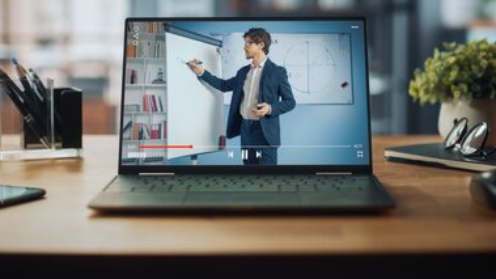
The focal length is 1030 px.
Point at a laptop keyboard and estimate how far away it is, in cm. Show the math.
Location: (240, 182)
Opposite edges: (109, 187), (371, 182)
Apparent size = sqrt((371 - 109)**2 + (187 - 182)**2) = 262 px
Physical size ~ 28.3 cm
Distance from the camera = focal length * physical size / apparent size = 1030 * 28.3 / 262 = 111.3 cm
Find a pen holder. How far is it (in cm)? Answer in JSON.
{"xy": [37, 125], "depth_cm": 132.9}
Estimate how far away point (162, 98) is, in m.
1.185
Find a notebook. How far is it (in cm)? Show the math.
Location: (244, 119)
Opposite edges: (121, 122), (369, 114)
Apparent size = sqrt((369 - 121)**2 + (122 - 114)**2) = 248 px
Physical size ~ 28.5 cm
Distance from the camera = focal length * physical size / apparent size = 1030 * 28.5 / 248 = 118.4 cm
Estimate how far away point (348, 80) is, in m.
1.195
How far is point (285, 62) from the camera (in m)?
1.196
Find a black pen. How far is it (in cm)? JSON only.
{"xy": [21, 104], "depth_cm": 132.5}
